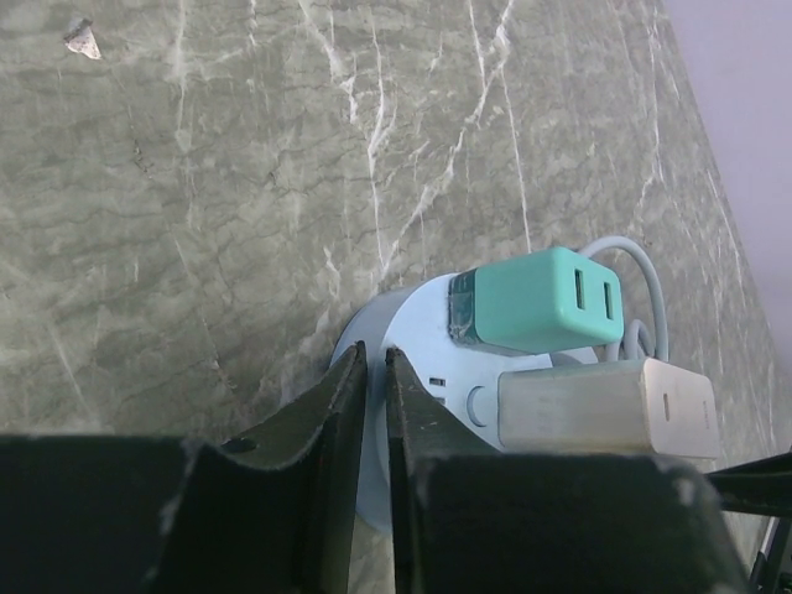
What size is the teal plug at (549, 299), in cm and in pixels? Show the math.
True span: about 5.6 cm
Edge pixels: (449, 315), (619, 289)
Span in pixels = sqrt((619 - 449)^2 + (315 - 289)^2) = 172 px
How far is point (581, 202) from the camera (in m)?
0.315
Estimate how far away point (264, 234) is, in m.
0.166
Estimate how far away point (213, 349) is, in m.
0.148
